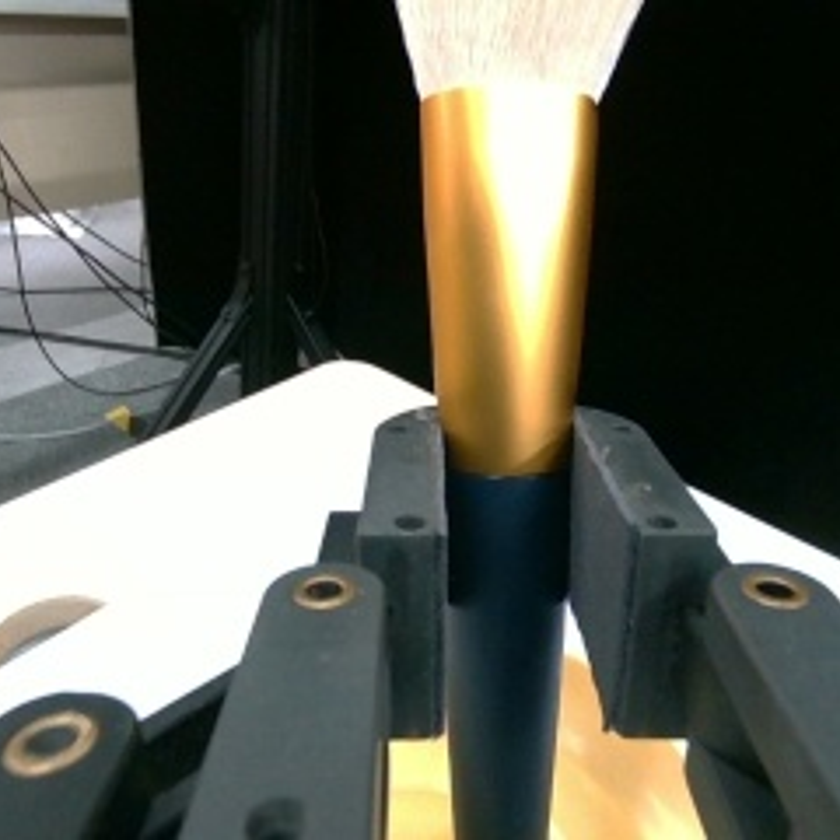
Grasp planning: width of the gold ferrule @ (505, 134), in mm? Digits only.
18
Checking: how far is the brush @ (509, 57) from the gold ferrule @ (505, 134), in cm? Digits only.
0.8
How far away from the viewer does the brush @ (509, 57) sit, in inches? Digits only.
3.1
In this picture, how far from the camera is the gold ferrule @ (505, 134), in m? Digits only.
0.080
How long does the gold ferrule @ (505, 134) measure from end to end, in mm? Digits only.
42
